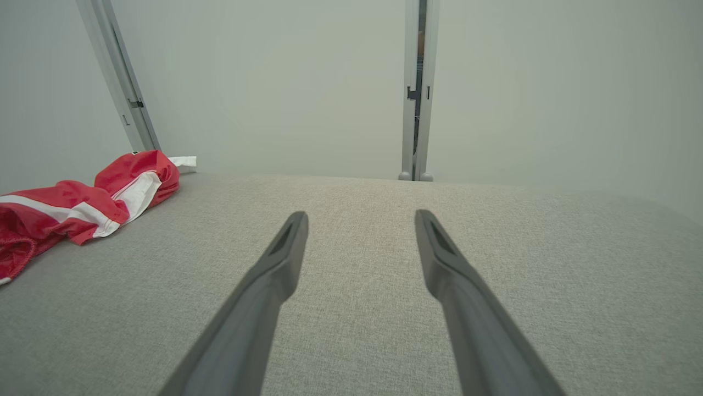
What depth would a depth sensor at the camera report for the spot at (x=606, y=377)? 19.2 centimetres from the camera.
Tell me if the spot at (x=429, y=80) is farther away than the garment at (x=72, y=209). yep
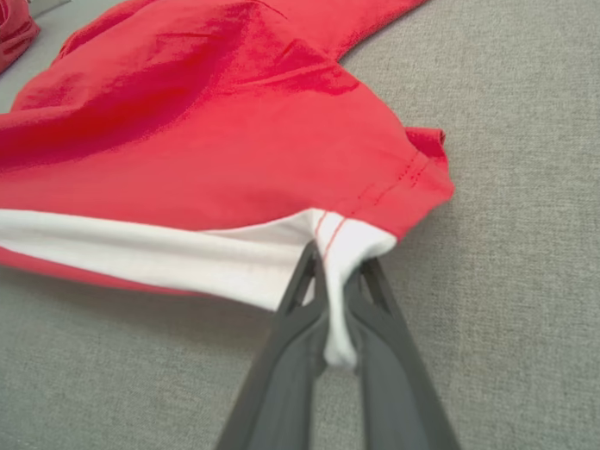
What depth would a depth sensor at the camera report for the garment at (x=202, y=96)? 24.8 centimetres from the camera.
